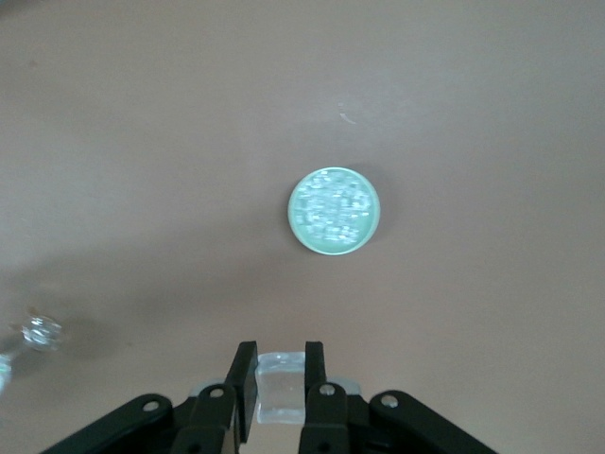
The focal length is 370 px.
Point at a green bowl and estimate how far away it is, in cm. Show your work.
Position in the image: (335, 205)
Edges: (288, 211), (379, 211)
Size in the image = 379 - 288 = 91 px
Actual size ≈ 13.8 cm
Depth = focal length * actual size / size in the image = 370 * 13.8 / 91 = 56.1 cm
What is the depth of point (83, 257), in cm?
62.9
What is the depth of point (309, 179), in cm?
55.4
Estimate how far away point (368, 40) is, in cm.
55.6
